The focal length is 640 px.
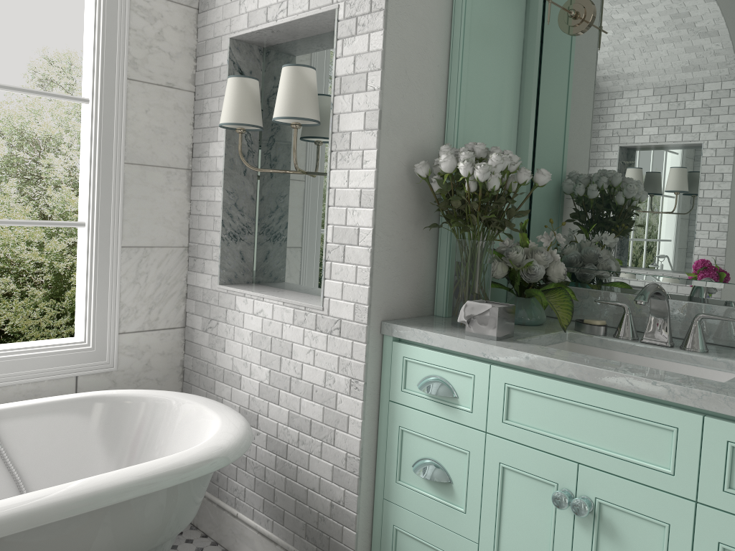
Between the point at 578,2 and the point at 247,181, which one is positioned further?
the point at 247,181

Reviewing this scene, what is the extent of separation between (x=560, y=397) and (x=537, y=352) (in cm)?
14

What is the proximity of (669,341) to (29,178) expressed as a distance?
23.4 ft

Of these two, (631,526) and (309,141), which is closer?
(631,526)

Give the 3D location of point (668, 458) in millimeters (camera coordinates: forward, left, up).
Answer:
(1575, -746, -519)

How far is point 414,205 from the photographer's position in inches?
91.5

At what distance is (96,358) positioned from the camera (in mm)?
2750

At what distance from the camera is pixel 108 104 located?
2.70 m

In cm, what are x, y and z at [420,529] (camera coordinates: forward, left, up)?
(212, -18, -94)

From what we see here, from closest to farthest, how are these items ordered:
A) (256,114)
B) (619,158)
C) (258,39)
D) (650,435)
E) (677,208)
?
1. (650,435)
2. (677,208)
3. (619,158)
4. (256,114)
5. (258,39)

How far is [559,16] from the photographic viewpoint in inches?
99.8

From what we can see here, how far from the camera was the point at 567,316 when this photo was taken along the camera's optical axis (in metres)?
2.19

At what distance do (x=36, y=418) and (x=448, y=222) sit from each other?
65.0 inches

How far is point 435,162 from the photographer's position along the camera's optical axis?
2266mm

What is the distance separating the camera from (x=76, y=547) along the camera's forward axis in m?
1.71

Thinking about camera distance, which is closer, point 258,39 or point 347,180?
point 347,180

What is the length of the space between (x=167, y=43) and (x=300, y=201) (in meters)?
0.96

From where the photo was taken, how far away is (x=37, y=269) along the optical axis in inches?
289

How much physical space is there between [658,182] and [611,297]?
1.48ft

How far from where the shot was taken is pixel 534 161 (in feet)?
8.63

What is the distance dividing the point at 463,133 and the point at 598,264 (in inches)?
28.4

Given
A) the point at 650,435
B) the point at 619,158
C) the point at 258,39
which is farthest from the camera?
the point at 258,39

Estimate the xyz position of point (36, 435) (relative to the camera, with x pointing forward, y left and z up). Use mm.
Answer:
(2309, 1203, -680)
